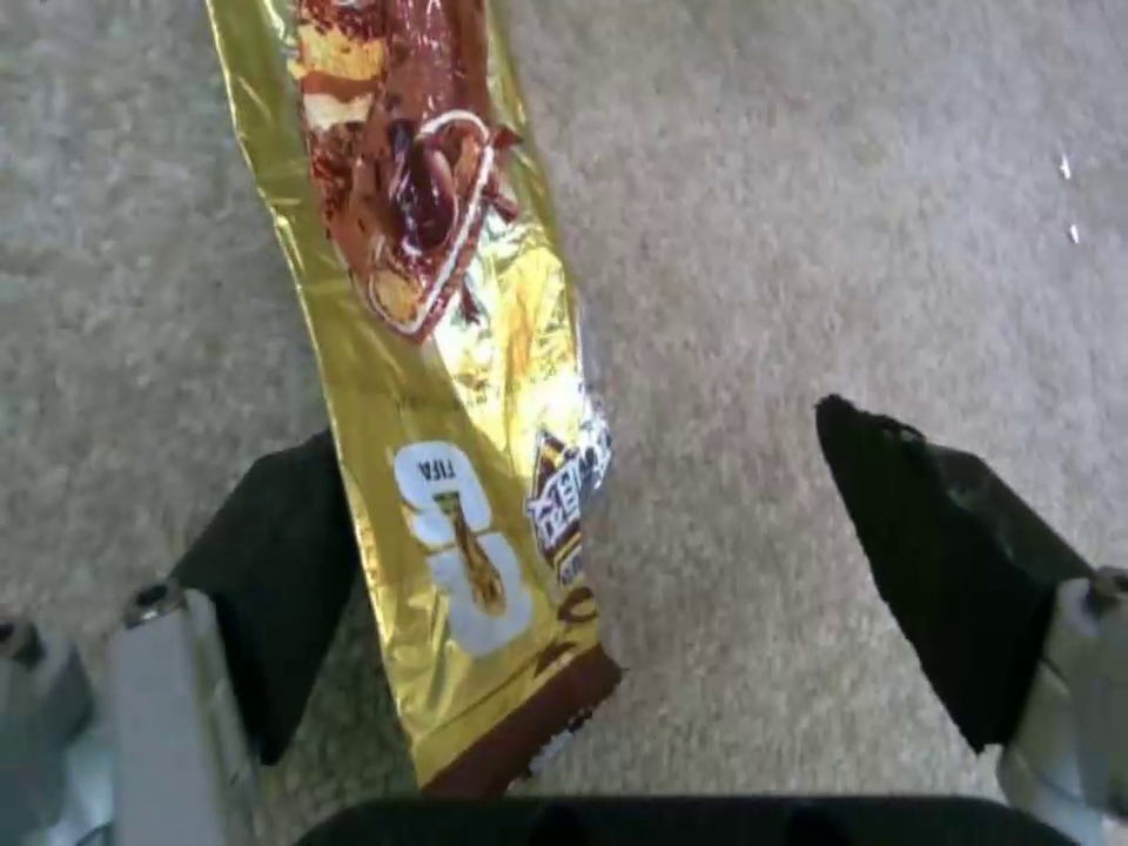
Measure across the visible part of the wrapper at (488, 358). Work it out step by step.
True size ≈ 5.4 cm
Endpoints: (328, 403), (579, 334)
Apparent size = √((579 − 328)² + (403 − 334)²) = 260 px
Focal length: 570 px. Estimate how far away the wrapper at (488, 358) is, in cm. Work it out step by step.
Distance from the camera = focal length × true size / apparent size = 570 × 5.4 / 260 = 11.8 cm
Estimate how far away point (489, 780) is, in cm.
9.4
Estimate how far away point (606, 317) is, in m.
0.14
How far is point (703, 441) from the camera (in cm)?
14.2
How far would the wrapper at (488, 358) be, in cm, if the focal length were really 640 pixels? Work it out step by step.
Distance from the camera = focal length × true size / apparent size = 640 × 5.4 / 260 = 13.3 cm
